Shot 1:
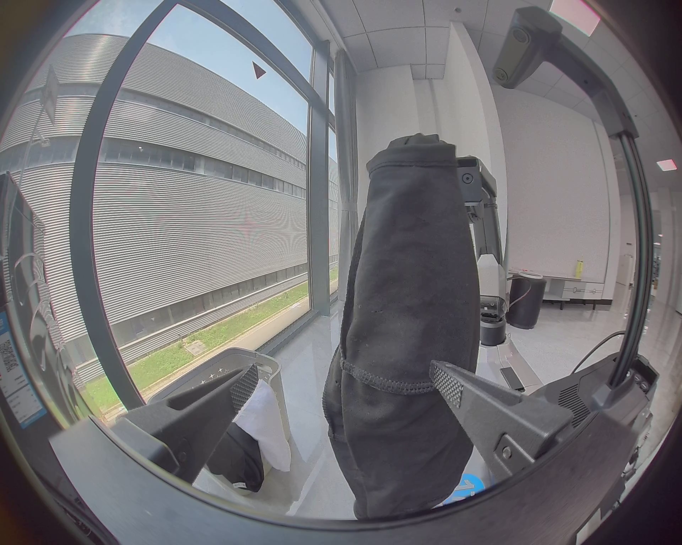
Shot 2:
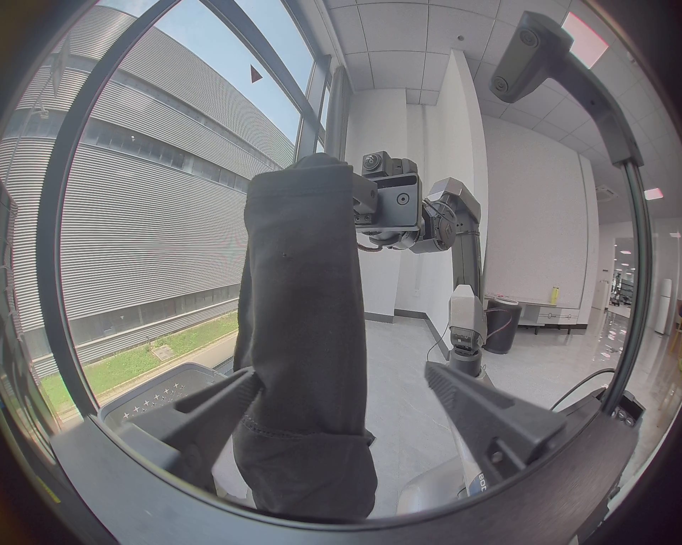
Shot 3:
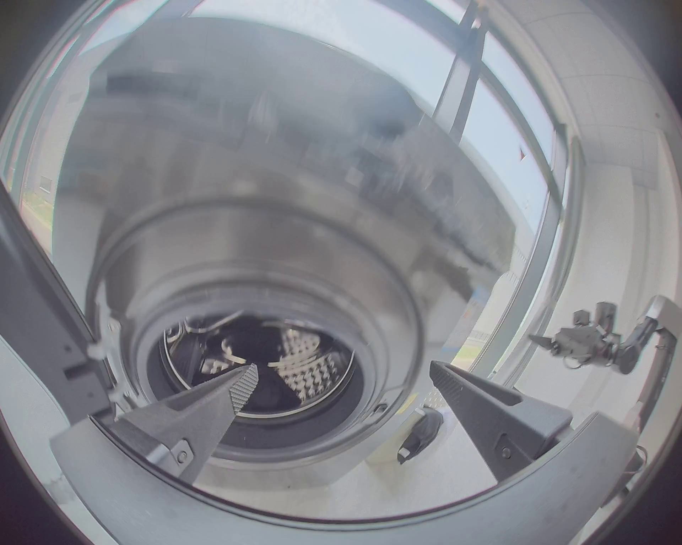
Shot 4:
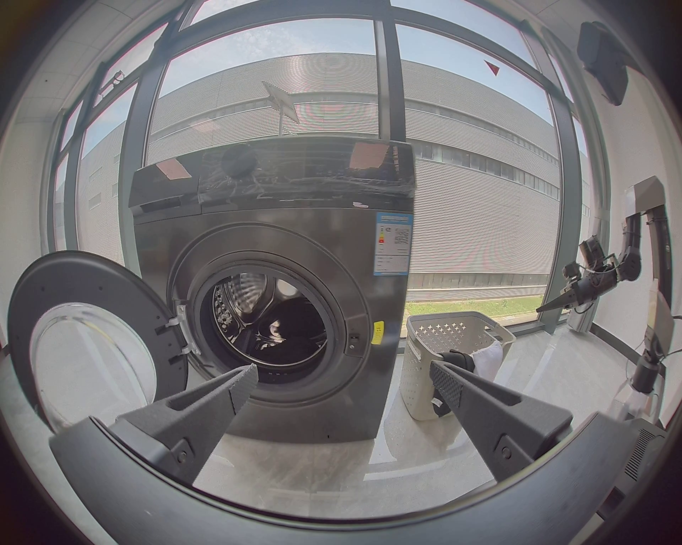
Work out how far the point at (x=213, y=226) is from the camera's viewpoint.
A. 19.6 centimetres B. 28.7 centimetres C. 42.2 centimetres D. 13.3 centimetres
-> B. 28.7 centimetres
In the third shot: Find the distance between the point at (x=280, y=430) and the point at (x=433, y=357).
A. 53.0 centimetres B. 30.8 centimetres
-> B. 30.8 centimetres
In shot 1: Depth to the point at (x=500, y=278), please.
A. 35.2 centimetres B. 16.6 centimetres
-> A. 35.2 centimetres
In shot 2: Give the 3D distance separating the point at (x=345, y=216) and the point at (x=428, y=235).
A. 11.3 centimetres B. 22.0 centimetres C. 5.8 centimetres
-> B. 22.0 centimetres
